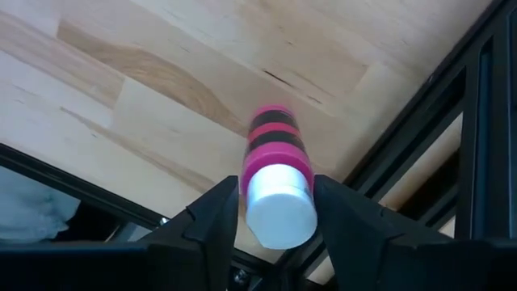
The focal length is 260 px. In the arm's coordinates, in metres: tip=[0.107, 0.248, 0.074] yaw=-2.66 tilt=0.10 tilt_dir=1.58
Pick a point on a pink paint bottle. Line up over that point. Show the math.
Pink paint bottle: at (275, 145)
Where the gripper would land: (282, 188)
Offset right in the image ~ -0.004 m
Offset up in the image ~ 0.014 m
Image right, in the arm's axes = (cos(yaw), sin(yaw)) = (cos(-2.66), sin(-2.66)) = (-0.886, -0.463)
Image up, in the arm's axes = (-sin(yaw), cos(yaw)) = (0.463, -0.886)
Move = offset right * image right + offset up * image up = -0.004 * (-0.886, -0.463) + 0.014 * (0.463, -0.886) = (0.010, -0.011) m
Target = tip + move = (0.107, 0.248) + (0.010, -0.011) = (0.117, 0.237) m
Length of the move = sqrt(0.010**2 + (-0.011)**2) = 0.015 m
Lined up to begin with (within 0.02 m)? 0.015 < 0.02, so yes
